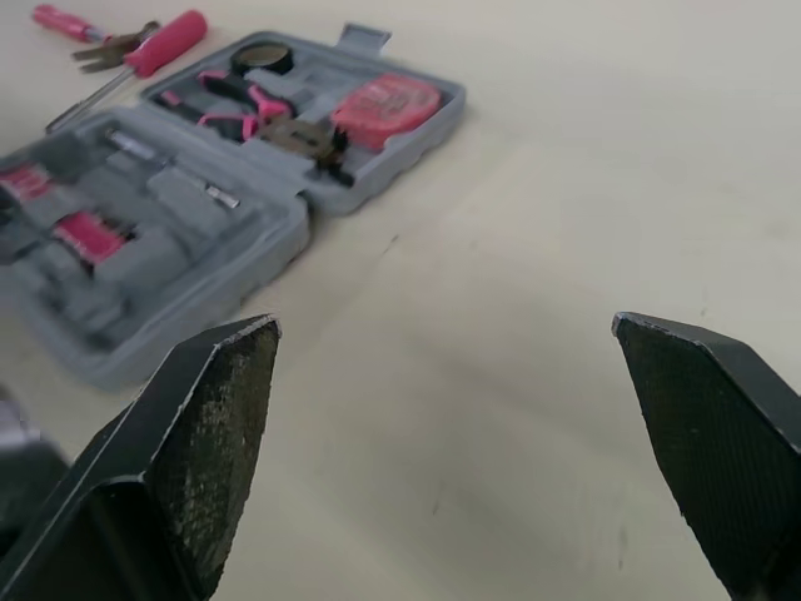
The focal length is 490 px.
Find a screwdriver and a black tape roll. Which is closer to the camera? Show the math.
Screwdriver: at (188, 30), depth ≈ 40.1 cm
Black tape roll: at (273, 56), depth ≈ 33.8 cm
Compare the depths: 33.8 < 40.1
Closer: black tape roll
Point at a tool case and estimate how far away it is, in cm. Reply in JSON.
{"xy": [145, 219], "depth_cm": 25.2}
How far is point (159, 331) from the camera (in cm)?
19.4
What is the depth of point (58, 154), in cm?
29.8
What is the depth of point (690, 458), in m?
0.076
